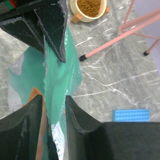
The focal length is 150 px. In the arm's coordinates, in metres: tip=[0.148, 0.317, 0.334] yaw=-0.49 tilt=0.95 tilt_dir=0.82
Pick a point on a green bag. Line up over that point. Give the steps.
Green bag: pixel (63, 78)
Where the gripper would land: (23, 88)
Error right in the image ≈ 0.020 m
Error up in the image ≈ 0.021 m
Image right, in the arm's axes = (cos(yaw), sin(yaw)) = (cos(-0.49), sin(-0.49)) = (0.882, -0.471)
Image up, in the arm's axes = (-sin(yaw), cos(yaw)) = (0.471, 0.882)
Move = error right · image right + error up · image up = 0.020 · (0.882, -0.471) + 0.021 · (0.471, 0.882) = (0.028, 0.009) m
New position = tip + move = (0.148, 0.317) + (0.028, 0.009) = (0.176, 0.326) m
Distance to move = √(0.028² + 0.009²) = 0.029 m
Lined up already (within 0.02 m)? 0.029 ≥ 0.02, so no
